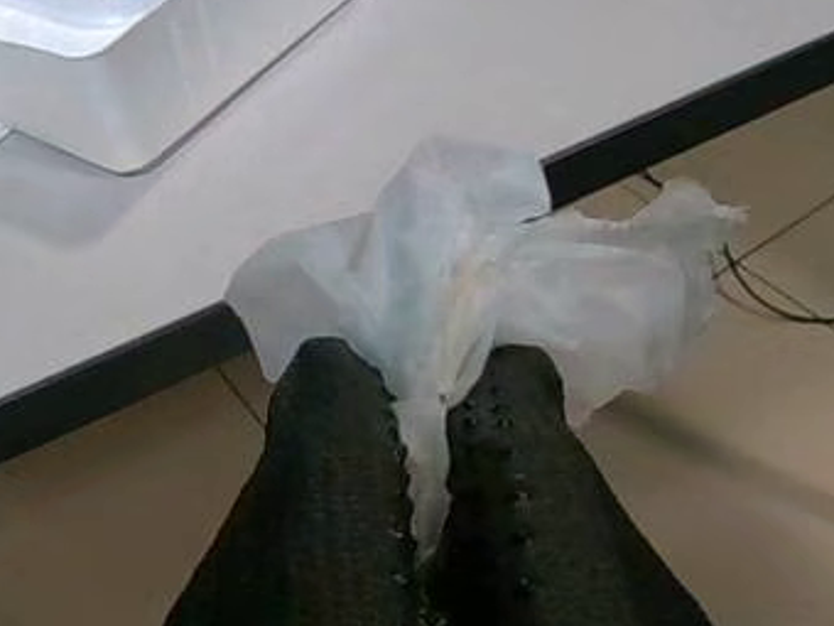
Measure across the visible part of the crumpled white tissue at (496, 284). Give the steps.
Physical size ≈ 3.0 cm
Endpoints: (404, 164), (594, 411)
Size in the image = √((594 - 404)² + (411 - 164)²) = 312 px
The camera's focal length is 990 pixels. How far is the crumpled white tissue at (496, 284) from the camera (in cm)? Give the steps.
Distance = focal length · physical size / size in the image = 990 · 3.0 / 312 = 9.5 cm
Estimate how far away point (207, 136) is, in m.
0.23
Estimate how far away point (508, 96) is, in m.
0.23
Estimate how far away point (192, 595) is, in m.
0.07
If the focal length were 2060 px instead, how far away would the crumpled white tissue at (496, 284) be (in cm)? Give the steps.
Distance = focal length · physical size / size in the image = 2060 · 3.0 / 312 = 19.8 cm
